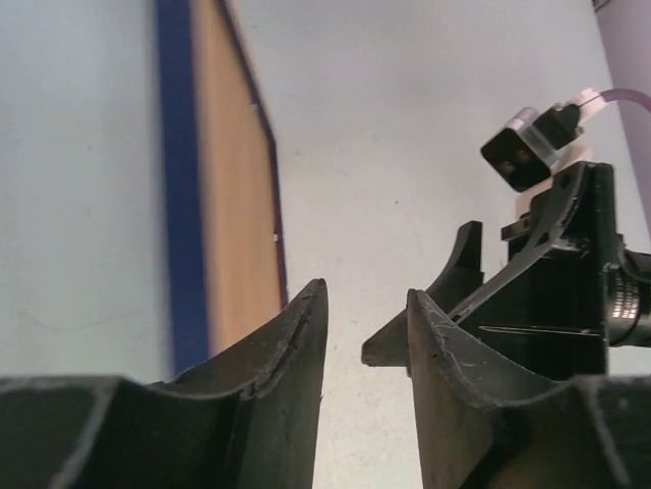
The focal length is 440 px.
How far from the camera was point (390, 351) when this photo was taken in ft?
0.863

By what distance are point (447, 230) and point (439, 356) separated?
517 mm

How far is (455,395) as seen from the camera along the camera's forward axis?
0.216 feet

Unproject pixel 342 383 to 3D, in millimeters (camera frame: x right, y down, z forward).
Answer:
(21, 163, 513)

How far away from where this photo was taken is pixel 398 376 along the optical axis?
53.3 cm

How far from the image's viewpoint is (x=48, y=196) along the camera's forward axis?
0.456 meters

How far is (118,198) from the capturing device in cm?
47.3

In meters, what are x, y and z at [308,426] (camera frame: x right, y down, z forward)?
(-0.004, 0.048, 0.115)

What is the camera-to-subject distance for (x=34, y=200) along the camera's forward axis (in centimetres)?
45.2

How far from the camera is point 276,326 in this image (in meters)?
0.104

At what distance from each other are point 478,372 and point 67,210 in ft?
1.574

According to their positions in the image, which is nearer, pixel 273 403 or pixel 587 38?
pixel 273 403

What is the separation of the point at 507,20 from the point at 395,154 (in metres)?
0.319

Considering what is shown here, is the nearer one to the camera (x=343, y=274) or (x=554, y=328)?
(x=554, y=328)

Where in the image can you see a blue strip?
(172,183)

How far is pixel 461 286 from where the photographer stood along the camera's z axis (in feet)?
0.924

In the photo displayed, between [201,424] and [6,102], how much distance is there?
1.735ft

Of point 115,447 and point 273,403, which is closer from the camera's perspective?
point 115,447
